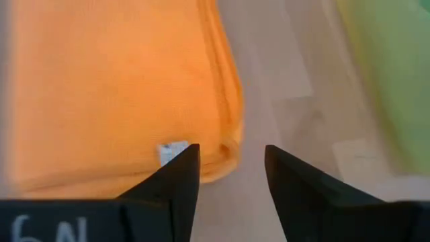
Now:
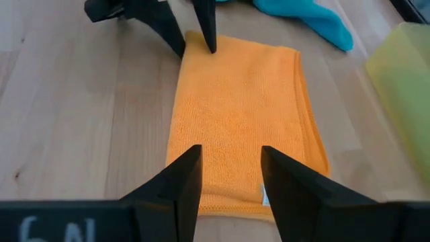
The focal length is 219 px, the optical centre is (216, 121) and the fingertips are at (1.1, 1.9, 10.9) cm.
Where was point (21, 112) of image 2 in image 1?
out of view
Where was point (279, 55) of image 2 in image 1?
out of view
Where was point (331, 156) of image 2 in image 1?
[268, 104]
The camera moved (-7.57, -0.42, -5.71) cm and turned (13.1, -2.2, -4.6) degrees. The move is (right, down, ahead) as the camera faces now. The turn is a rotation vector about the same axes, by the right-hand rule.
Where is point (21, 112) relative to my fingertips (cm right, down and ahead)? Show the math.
Same point in image 1: out of view, so can't triangulate
Depth by eye ≈ 19.4 cm
Right of the camera ≈ -17.6 cm
Down from the camera ≈ -0.8 cm
Offset = (right, down, depth) - fingertips = (-17.6, -0.8, 19.4) - (1.1, 1.9, 10.9) = (-18.7, -2.7, 8.5) cm
Would the fingertips close on that exact spot? no
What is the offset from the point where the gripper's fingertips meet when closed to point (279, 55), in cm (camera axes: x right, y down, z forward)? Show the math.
Same point in image 1: out of view, so can't triangulate
Depth by eye ≈ 28.6 cm
Right of the camera = (x - centre x) × depth / focal length = (279 - 216) × 28.6 / 219 = 8.2 cm
Down from the camera = (y - centre y) × depth / focal length = (55 - 121) × 28.6 / 219 = -8.6 cm
Offset = (right, down, depth) - fingertips = (8.2, -8.6, 28.6) - (1.1, 1.9, 10.9) = (7.1, -10.5, 17.7) cm
Would the fingertips close on that exact spot? no
